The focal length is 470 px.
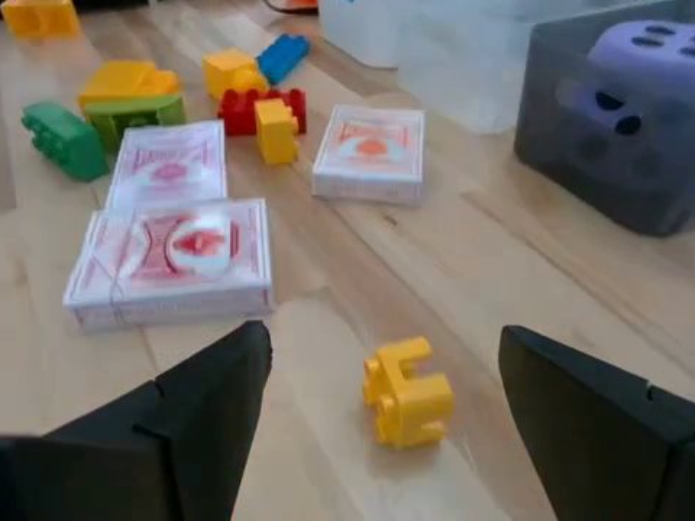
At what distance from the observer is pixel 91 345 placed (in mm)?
208

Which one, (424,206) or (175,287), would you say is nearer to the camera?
(175,287)

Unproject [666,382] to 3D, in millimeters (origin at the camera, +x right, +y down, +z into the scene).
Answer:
(138, 53, 203)

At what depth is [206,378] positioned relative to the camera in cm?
7.5

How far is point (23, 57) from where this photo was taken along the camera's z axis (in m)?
0.45

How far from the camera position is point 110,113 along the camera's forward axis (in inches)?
12.27

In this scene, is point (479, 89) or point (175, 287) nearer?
point (175, 287)

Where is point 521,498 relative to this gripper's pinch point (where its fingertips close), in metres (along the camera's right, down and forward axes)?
(0.053, 0.065, 0.056)

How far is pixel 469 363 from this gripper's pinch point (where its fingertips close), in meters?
0.11

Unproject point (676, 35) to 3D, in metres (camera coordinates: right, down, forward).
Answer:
(0.193, -0.132, 0.277)

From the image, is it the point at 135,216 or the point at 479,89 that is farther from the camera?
the point at 479,89

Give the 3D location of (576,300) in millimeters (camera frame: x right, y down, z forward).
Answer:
(115, 20, 237)

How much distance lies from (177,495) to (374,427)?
13.0 cm

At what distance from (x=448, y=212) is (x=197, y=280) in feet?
0.51

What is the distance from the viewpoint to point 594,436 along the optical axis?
0.239 feet

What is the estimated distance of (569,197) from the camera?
30.3 centimetres

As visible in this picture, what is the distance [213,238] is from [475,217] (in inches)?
6.03

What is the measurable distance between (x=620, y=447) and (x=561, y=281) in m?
0.20

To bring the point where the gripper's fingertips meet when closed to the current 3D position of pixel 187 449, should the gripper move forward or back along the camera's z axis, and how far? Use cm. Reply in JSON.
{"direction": "back", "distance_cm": 4.4}

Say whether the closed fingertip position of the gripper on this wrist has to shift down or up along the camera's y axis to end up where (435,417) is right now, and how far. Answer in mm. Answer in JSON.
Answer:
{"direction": "down", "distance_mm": 35}

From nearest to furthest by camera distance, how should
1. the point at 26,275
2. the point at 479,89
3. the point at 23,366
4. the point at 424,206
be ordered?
1. the point at 23,366
2. the point at 26,275
3. the point at 424,206
4. the point at 479,89

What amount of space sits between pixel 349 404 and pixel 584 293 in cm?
13.7

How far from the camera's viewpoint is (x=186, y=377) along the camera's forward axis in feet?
0.25

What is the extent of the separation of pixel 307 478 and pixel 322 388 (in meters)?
0.04

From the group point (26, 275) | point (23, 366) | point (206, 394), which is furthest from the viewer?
point (26, 275)

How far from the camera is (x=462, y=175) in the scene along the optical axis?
318mm

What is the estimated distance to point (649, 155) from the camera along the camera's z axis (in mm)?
250
